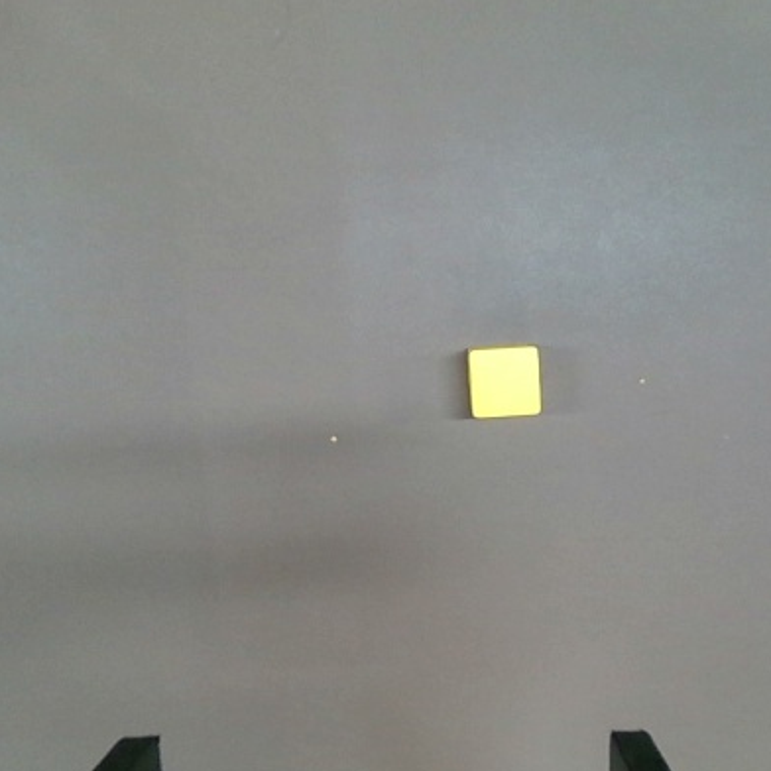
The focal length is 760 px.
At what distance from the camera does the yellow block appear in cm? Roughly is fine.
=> Somewhere near 56 cm.
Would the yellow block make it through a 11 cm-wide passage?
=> yep
